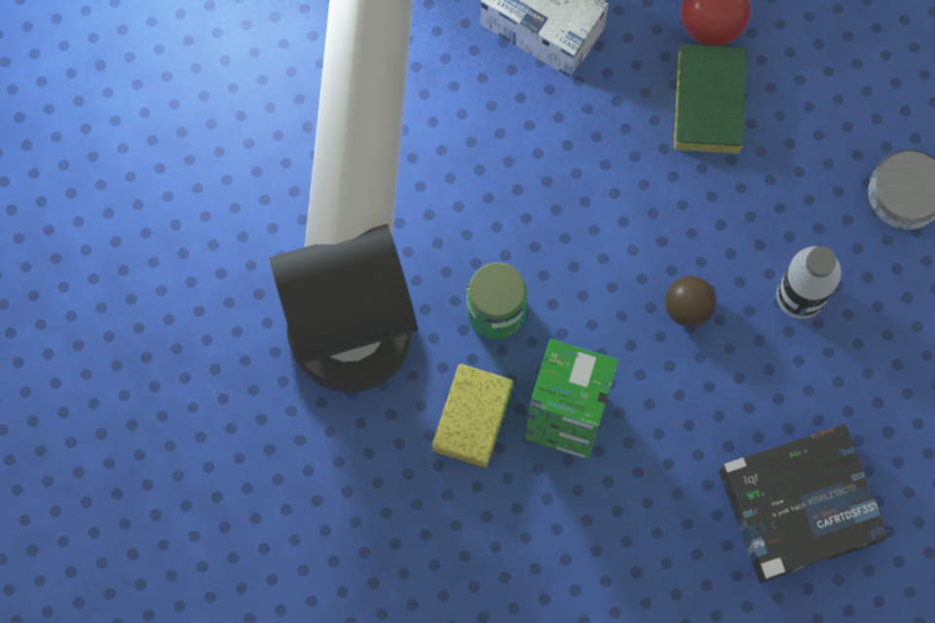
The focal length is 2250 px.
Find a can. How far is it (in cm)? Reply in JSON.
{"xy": [904, 189], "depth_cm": 246.9}
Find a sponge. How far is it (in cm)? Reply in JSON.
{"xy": [472, 416], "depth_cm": 240.8}
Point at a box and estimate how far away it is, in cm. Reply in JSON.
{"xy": [570, 398], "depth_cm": 225.4}
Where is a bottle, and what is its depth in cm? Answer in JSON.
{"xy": [808, 282], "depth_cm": 235.5}
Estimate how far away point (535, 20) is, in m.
2.471
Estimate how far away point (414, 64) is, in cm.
254.1
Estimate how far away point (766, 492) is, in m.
2.377
